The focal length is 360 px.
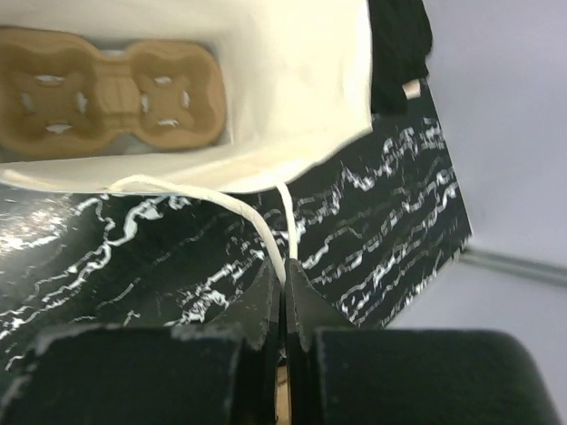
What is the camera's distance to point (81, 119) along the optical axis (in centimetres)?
30.8

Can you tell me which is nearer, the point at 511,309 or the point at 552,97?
the point at 552,97

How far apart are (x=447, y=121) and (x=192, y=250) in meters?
0.492

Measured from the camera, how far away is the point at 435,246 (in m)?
0.672

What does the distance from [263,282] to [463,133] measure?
62.2cm

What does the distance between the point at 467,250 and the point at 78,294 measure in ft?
2.340

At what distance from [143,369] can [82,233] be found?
394 mm

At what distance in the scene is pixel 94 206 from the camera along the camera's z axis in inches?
14.75

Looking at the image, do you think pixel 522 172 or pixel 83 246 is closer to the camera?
pixel 83 246

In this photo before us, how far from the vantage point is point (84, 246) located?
1.227ft

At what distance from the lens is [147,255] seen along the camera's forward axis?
1.337ft

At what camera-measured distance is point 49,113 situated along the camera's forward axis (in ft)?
0.968

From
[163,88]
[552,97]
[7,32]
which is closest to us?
[7,32]

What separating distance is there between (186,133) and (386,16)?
1.054 feet

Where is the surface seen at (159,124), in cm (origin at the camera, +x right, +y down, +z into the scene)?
(-11.8, -8.3, 33.8)

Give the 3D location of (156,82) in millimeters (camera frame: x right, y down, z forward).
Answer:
(-120, -123, 336)

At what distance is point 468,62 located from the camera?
540 millimetres

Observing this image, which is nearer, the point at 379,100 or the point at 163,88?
the point at 163,88

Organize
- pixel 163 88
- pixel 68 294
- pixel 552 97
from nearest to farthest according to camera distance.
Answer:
1. pixel 163 88
2. pixel 68 294
3. pixel 552 97

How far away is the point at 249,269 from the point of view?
0.476m

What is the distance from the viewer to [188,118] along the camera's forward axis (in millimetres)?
351

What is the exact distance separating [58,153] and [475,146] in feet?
2.017

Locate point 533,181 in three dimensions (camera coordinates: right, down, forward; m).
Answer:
(0.405, -0.050, 0.567)
